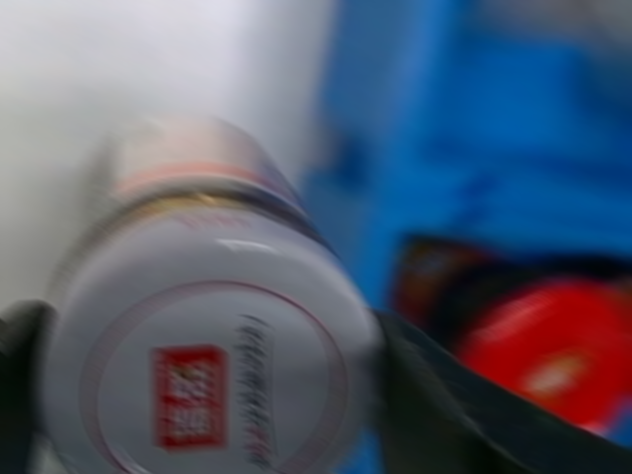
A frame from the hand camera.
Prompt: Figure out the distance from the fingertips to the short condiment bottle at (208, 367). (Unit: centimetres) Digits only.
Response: 3.0

